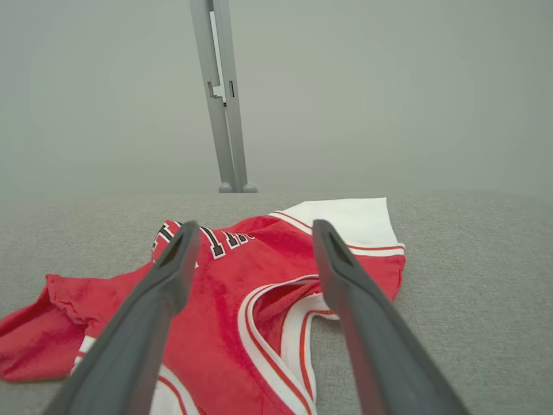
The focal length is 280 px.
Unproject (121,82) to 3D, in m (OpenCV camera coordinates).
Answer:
(-0.386, -0.312, 0.663)

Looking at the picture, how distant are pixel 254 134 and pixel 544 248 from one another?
0.554 meters

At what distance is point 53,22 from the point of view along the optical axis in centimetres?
59.7

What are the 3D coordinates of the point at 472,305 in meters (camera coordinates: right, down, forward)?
(0.166, 0.084, 0.256)

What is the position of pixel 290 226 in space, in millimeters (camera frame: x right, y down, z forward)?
(15, 21, 315)

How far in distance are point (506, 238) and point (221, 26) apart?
2.007 ft

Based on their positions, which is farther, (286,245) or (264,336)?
(286,245)

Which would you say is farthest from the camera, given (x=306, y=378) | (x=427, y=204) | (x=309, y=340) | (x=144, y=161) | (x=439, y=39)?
(x=144, y=161)

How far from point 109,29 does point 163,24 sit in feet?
0.445

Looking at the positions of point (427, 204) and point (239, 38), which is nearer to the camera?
point (427, 204)

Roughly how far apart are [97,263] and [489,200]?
1.686 feet

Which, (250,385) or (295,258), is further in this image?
(295,258)

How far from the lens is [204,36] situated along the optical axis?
60.2cm

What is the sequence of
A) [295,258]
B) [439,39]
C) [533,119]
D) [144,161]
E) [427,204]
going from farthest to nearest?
1. [144,161]
2. [533,119]
3. [439,39]
4. [427,204]
5. [295,258]

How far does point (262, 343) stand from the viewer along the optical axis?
0.189 metres

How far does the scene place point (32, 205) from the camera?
0.465m

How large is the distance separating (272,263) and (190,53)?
1.870ft

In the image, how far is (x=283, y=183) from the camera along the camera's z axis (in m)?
0.763

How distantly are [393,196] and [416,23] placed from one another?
372mm

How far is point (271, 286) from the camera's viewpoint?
21.9cm

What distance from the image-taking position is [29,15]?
1.937ft

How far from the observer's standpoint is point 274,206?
1.351ft

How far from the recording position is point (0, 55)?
2.096ft
